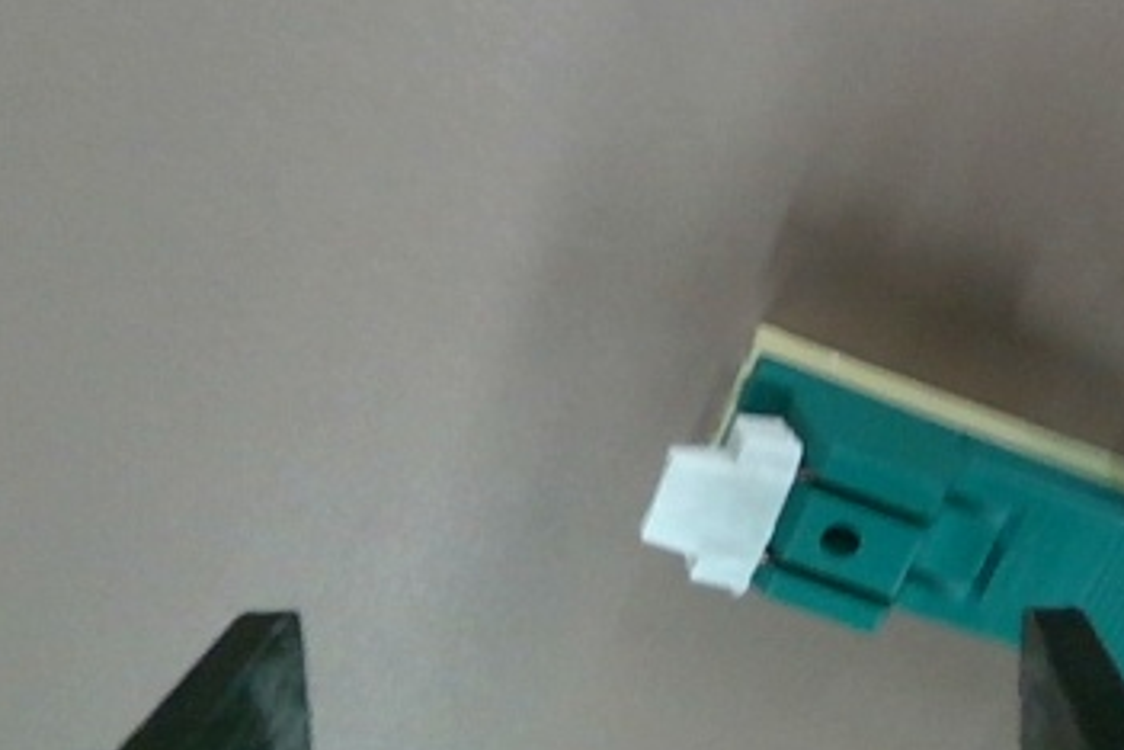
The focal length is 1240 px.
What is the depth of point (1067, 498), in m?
0.282
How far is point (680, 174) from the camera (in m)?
0.293
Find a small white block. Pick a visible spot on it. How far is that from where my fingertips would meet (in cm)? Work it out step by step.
Where the fingertips would meet: at (662, 652), depth ≈ 16.4 cm
Small white block: at (718, 501), depth ≈ 26.0 cm
Forward = object depth - fingertip depth = 26.0 - 16.4 = 9.6 cm
Right of the fingertips ≈ 0.5 cm
Down from the fingertips ≈ 0.3 cm
Straight-line distance = √(forward² + right² + down²) = √(9.6² + 0.5² + 0.3²) = 9.6 cm
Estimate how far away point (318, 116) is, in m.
0.294
